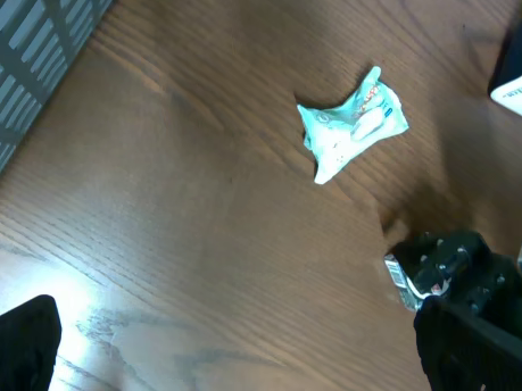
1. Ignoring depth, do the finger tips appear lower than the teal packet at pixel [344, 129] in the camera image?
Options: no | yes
yes
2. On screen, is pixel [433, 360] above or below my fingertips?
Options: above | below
below
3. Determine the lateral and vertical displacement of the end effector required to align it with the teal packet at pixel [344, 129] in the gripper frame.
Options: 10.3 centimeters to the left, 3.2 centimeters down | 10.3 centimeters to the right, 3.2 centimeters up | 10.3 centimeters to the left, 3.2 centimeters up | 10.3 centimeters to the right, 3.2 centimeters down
10.3 centimeters to the right, 3.2 centimeters down
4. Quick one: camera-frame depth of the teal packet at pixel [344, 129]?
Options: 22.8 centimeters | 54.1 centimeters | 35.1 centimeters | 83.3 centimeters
35.1 centimeters
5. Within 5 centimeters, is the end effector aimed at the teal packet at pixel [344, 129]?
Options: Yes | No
No
